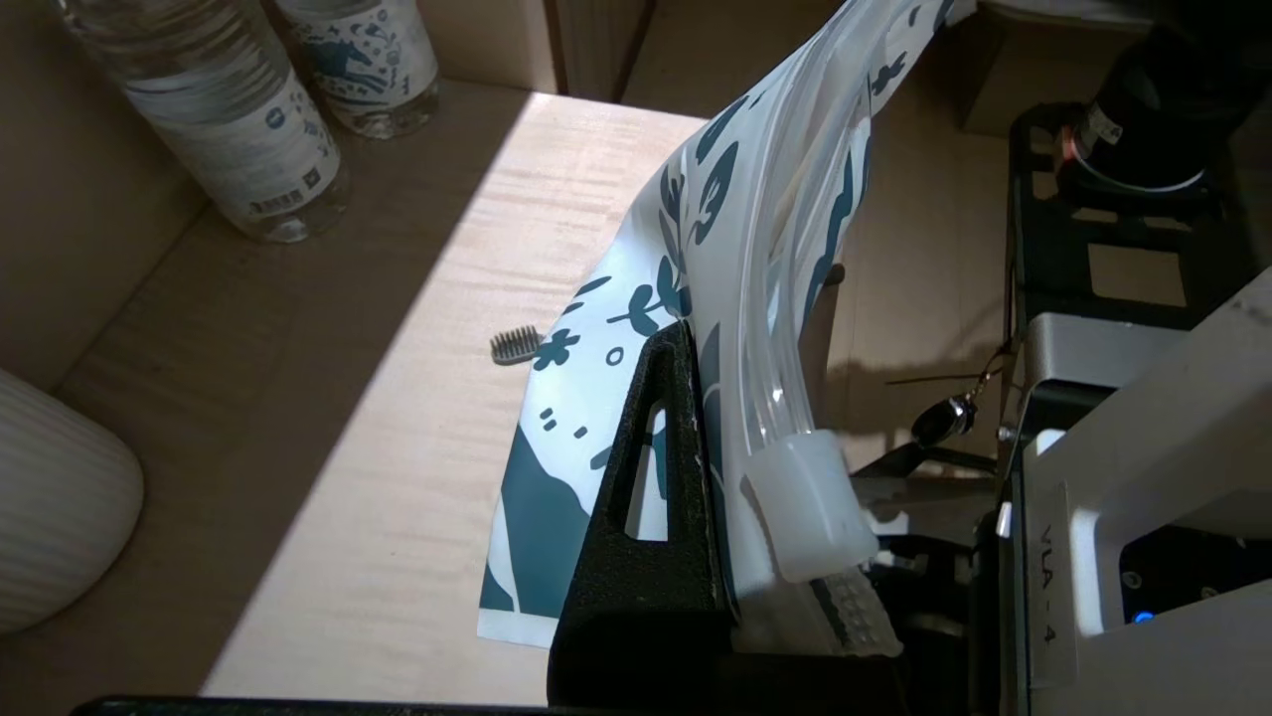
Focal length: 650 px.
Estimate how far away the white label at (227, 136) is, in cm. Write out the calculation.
Physical span ≈ 6.7 cm
Opposite edges: (189, 169), (297, 79)
Span in the image = √((297 - 189)² + (169 - 79)²) = 141 px
Depth = focal length · physical span / span in the image = 650 · 6.7 / 141 = 30.9 cm
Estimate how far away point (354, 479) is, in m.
0.287
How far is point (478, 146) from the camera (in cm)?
39.3
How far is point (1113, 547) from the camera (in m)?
0.338
